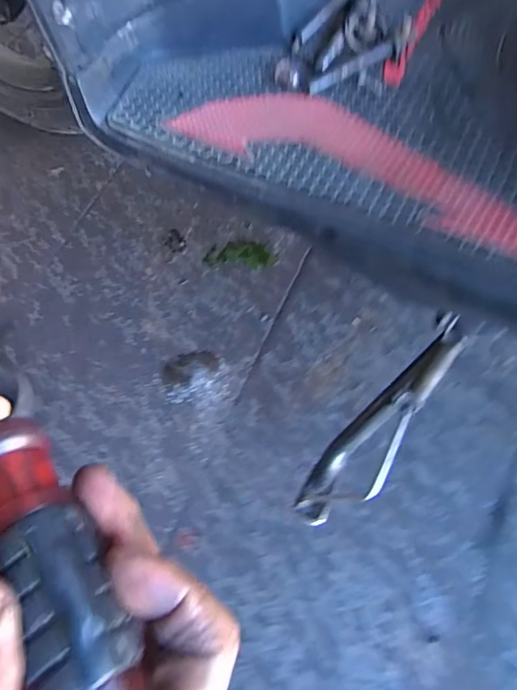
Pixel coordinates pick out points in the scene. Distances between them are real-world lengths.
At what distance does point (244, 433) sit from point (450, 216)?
327mm

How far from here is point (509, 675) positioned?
16.78 inches

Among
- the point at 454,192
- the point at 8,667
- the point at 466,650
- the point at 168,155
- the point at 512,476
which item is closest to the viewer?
the point at 8,667

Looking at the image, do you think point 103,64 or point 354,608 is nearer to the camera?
point 103,64

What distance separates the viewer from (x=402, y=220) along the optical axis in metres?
0.264

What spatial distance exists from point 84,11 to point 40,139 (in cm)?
42.6

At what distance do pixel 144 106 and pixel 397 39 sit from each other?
185 millimetres

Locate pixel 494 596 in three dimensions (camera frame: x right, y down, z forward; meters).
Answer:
(0.229, 0.245, 0.449)

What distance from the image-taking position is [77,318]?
0.565 m

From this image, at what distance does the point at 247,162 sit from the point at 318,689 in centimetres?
45.2

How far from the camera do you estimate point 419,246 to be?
0.847ft

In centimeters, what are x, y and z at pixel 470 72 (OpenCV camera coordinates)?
(14.6, -18.7, 31.7)

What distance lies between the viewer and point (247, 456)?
501 millimetres

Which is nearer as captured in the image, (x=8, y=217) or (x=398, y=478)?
(x=398, y=478)

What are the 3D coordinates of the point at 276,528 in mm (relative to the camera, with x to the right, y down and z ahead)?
(18, 188, 473)

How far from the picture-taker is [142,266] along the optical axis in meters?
0.589

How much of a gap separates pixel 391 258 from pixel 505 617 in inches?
15.31

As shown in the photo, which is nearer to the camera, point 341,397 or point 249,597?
point 249,597

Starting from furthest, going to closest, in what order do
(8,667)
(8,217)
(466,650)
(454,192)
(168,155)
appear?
(8,217)
(466,650)
(168,155)
(454,192)
(8,667)

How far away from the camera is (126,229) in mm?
612

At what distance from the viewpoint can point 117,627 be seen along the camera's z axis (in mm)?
134

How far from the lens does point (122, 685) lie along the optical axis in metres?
0.126

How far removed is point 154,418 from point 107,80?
12.93 inches
